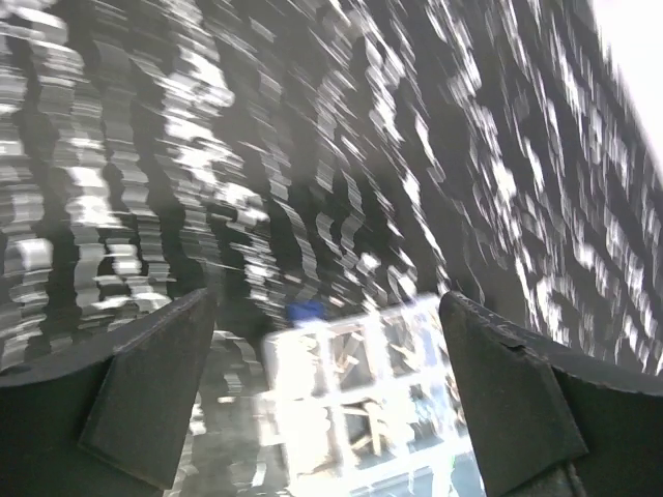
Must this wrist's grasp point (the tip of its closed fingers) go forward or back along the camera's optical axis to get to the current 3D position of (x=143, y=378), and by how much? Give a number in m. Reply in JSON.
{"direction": "back", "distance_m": 0.053}

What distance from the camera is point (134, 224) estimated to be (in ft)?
1.230

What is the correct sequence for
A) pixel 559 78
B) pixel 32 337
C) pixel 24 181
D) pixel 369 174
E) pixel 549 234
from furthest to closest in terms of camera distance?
pixel 559 78 > pixel 549 234 > pixel 369 174 > pixel 24 181 > pixel 32 337

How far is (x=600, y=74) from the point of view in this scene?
22.96 inches

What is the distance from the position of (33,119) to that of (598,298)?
2.112 feet

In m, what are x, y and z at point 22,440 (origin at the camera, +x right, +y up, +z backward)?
(-0.046, -0.028, -0.059)

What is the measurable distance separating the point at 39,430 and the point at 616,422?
8.8 cm

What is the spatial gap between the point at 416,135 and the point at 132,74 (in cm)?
31.4

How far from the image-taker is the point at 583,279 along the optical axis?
0.493 m

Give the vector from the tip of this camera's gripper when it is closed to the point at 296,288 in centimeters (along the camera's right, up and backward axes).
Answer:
(-3.4, -1.6, -25.2)

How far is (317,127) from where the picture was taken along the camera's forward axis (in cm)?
44.6

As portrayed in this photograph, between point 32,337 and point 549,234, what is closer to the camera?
point 32,337

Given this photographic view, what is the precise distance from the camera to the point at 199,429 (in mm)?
352

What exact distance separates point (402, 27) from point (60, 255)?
46.4cm

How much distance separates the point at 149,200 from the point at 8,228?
0.117 meters

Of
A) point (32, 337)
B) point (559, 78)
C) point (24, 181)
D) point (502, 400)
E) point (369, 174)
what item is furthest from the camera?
point (559, 78)

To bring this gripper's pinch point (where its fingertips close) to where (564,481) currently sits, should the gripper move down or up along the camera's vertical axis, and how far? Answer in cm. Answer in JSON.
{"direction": "down", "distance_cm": 2.4}

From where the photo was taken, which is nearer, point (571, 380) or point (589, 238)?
point (571, 380)

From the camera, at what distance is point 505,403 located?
9.9cm

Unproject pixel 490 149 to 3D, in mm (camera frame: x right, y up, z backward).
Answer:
(196, 128, -500)

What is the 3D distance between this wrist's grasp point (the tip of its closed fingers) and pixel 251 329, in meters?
0.250

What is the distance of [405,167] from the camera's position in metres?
0.463

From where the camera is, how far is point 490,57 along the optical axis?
53.5 centimetres

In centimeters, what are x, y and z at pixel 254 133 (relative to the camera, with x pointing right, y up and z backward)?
(-8.3, 12.6, -42.6)

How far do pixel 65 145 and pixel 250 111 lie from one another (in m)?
0.178

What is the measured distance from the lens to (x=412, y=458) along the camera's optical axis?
39.0 cm

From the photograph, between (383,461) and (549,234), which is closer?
(383,461)
